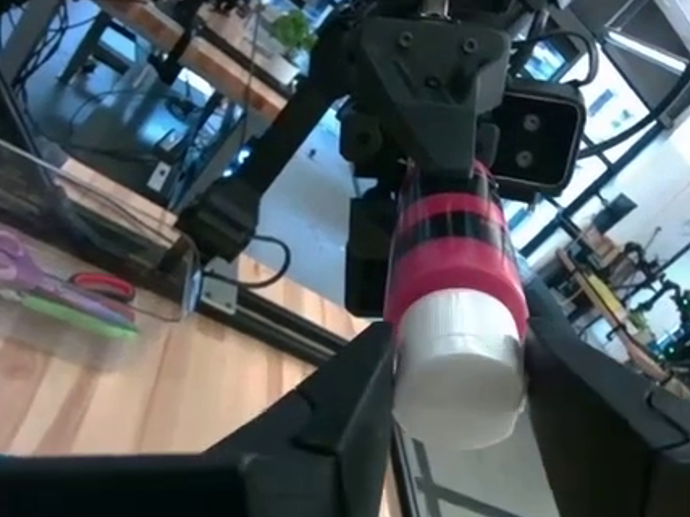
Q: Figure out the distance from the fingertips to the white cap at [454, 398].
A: 13 mm away.
